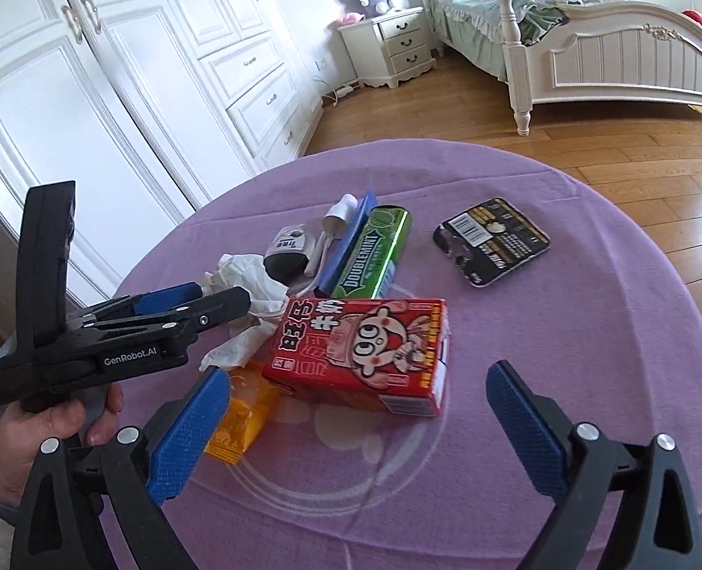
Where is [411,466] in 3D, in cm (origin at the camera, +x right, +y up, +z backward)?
(2.8, -8.6, -13.3)

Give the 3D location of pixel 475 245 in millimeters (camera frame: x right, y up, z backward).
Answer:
(78, 25, -190)

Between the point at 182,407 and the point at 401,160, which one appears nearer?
the point at 182,407

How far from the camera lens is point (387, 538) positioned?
11.3 cm

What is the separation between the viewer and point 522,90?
103.4cm

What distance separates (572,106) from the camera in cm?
123.7

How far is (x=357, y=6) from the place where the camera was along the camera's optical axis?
6.152ft

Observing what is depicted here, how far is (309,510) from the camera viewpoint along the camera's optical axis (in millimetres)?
133

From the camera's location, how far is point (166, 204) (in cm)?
73.6

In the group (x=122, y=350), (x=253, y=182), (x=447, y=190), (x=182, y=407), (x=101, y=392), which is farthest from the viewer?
(x=253, y=182)

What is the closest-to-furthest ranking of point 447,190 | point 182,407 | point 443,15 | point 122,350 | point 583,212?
point 182,407, point 122,350, point 583,212, point 447,190, point 443,15

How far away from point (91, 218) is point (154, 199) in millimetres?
210

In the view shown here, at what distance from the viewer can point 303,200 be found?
0.296m

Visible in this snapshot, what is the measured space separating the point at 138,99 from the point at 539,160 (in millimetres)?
1398

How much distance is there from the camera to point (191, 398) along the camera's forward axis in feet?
0.283

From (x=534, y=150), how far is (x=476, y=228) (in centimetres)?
126.2

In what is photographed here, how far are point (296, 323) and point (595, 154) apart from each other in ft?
4.704

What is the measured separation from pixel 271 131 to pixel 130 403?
54.99 inches

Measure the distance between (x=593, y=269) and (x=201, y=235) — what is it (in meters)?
0.358

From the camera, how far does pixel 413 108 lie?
1.734 metres

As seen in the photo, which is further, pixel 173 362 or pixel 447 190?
pixel 447 190

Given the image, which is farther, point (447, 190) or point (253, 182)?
point (253, 182)

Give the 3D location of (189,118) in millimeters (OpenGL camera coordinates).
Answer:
(-504, 515, -811)
